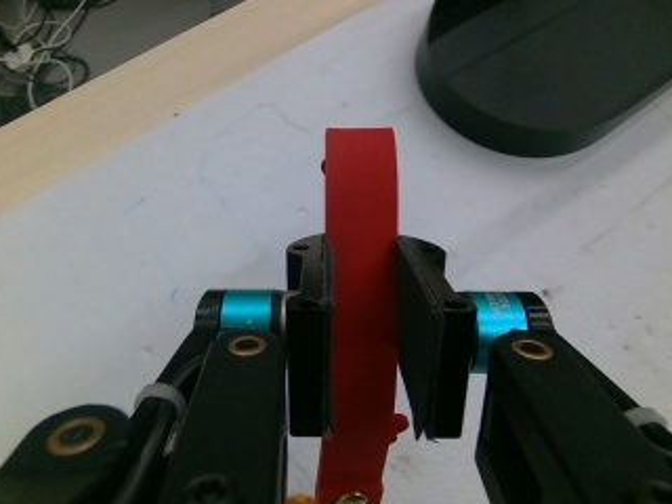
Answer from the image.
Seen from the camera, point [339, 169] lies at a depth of 96 millimetres.
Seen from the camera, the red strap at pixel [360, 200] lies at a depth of 96 millimetres.
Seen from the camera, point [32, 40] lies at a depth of 1160 millimetres.
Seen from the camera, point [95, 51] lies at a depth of 1167 millimetres.
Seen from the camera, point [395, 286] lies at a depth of 95 millimetres.
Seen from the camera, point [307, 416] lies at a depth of 79 millimetres.
